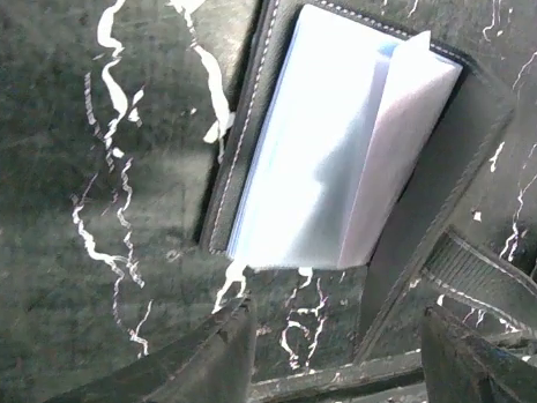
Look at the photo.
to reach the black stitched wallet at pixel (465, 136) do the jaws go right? yes
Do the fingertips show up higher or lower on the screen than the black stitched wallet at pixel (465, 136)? The fingertips are lower in the picture.
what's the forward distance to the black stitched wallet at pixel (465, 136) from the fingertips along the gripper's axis About 3.2 inches along the axis.
